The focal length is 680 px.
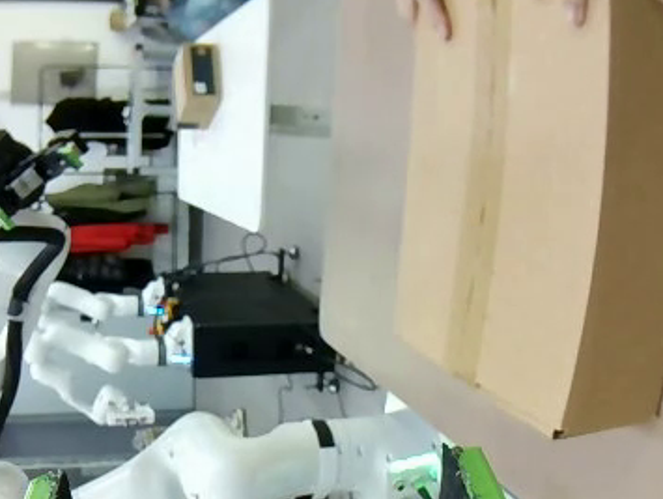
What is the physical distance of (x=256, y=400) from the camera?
12.924 feet

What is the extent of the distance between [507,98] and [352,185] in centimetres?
51.9

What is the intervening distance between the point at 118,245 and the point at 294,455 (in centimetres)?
492.3

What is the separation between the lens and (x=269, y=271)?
12.891 feet

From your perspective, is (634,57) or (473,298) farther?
(473,298)

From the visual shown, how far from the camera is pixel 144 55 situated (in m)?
5.06

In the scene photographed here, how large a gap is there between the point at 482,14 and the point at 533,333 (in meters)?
0.25

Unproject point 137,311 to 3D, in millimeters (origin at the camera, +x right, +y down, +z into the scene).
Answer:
(-1016, 318, 3481)

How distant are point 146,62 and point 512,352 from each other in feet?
16.67

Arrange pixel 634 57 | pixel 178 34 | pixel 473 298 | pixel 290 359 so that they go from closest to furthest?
1. pixel 634 57
2. pixel 473 298
3. pixel 290 359
4. pixel 178 34

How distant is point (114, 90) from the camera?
17.229 feet

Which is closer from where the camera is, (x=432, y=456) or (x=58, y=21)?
(x=432, y=456)

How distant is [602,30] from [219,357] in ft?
8.22

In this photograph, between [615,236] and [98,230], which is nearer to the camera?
[615,236]

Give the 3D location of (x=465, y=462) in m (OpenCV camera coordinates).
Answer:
(0.029, 0.044, 0.138)

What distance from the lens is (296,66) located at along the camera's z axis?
343.7 cm

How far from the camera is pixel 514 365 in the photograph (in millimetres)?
480

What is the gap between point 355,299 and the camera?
973 mm

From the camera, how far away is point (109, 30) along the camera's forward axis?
17.038 feet

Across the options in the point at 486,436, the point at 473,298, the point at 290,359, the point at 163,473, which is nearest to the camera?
the point at 473,298

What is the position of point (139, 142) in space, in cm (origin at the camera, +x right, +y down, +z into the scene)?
(-138.3, -79.5, 482.5)

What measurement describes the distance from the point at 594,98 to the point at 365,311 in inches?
23.06

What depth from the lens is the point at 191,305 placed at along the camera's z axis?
296.6 cm
